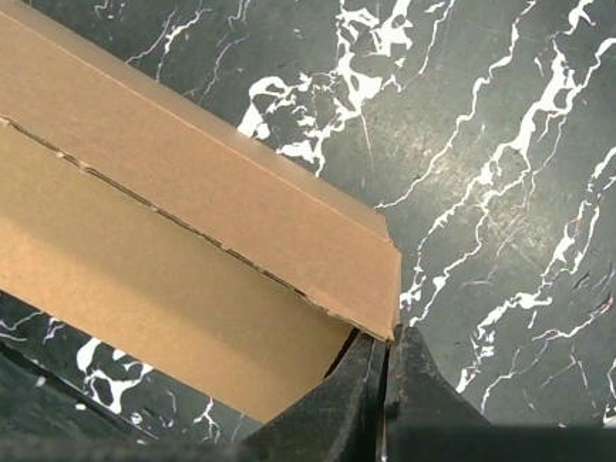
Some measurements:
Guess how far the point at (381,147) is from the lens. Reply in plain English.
I'd say 362 mm.
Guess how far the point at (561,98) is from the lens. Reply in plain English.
I'd say 353 mm.
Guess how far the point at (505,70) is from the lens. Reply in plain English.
I'd say 354 mm.
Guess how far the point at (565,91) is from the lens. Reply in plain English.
I'd say 352 mm.
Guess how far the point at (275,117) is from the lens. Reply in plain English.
I'd say 365 mm.
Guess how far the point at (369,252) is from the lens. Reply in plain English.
I'd say 182 mm.
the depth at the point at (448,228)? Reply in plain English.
Its depth is about 362 mm.
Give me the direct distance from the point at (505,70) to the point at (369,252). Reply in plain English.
Just about 223 mm.
